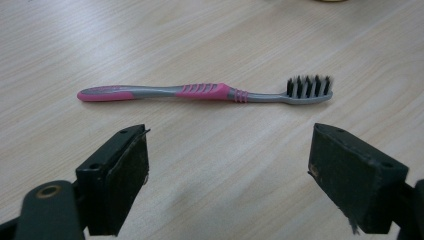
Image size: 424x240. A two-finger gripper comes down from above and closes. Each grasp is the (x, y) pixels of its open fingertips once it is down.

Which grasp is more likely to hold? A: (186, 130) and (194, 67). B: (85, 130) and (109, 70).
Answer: A

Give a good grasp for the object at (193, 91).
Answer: [[195, 115], [199, 78]]

